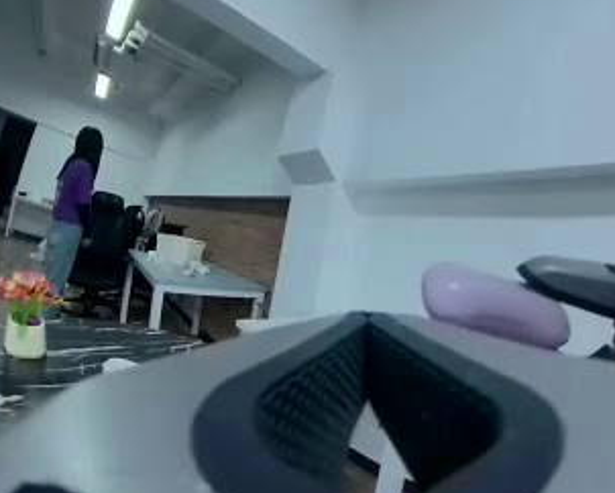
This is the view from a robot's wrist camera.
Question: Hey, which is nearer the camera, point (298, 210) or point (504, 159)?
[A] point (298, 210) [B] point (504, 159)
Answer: B

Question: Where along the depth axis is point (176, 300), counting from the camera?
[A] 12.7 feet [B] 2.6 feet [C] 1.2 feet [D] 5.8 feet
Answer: A

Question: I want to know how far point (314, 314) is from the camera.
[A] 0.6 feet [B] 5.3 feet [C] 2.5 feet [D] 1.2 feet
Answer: B

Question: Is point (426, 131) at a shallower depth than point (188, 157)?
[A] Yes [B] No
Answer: A

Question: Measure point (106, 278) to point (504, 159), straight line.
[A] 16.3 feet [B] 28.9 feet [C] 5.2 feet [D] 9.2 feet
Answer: D

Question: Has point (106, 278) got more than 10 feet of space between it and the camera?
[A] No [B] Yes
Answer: A

